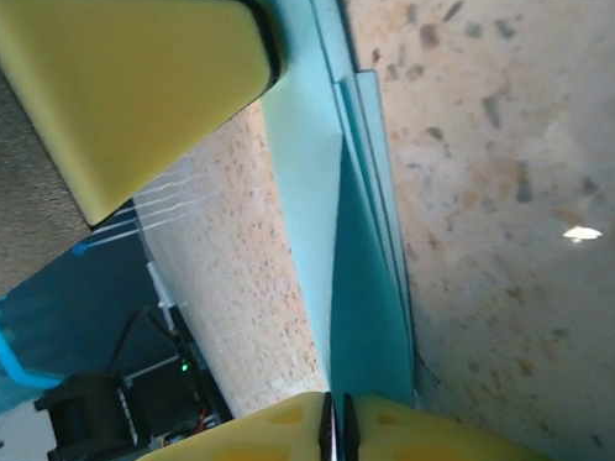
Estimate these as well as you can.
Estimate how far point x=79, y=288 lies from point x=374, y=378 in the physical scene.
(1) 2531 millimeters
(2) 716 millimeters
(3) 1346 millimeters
(2)

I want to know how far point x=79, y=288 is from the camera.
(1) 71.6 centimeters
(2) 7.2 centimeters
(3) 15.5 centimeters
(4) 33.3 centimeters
(1)

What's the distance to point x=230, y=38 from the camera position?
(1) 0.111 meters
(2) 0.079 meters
(2)

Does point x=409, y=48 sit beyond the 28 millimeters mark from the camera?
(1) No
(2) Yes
(2)

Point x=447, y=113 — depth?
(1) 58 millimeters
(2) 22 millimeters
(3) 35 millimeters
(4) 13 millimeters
(1)

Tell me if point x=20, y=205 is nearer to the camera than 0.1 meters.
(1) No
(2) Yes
(2)

